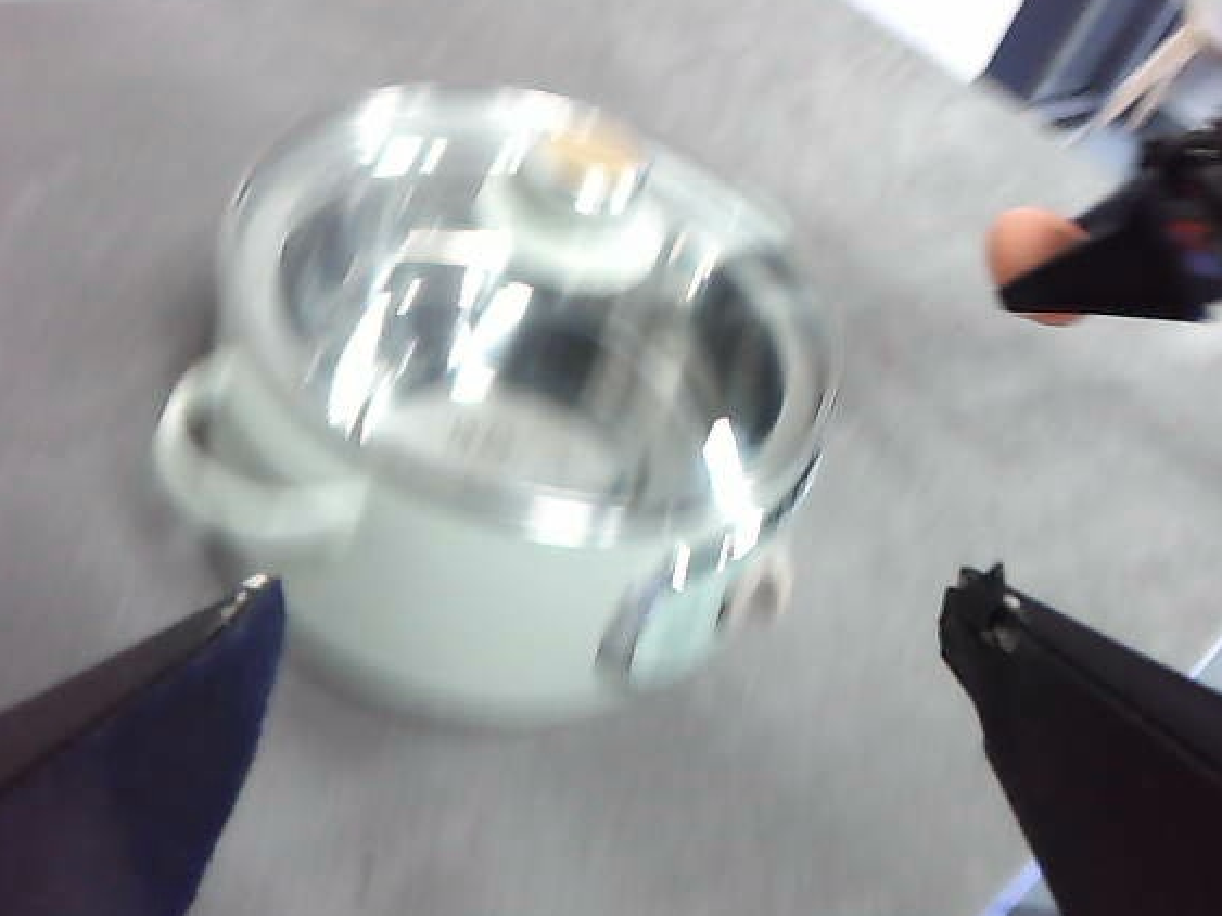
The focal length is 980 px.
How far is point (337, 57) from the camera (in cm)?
71.9
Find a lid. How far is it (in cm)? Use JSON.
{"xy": [654, 367], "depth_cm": 49.3}
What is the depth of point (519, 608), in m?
0.331
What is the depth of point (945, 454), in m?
0.601
